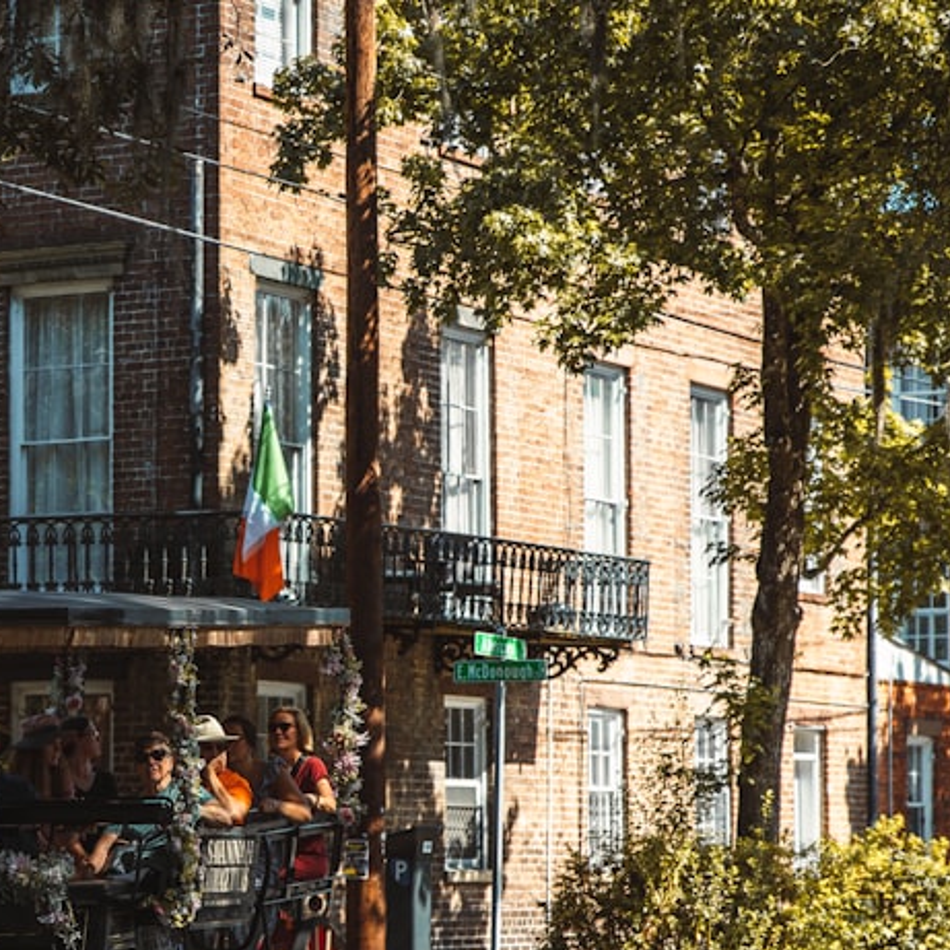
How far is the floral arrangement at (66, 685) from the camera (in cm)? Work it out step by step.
Edges: (67, 651), (65, 718)
Real size ≈ 37.0 cm
Size in the image = sqrt((67 - 65)^2 + (718 - 651)^2) = 67 px
Focal length ≈ 2710 px
Depth = focal length * real size / size in the image = 2710 * 37.0 / 67 = 1496.6 cm
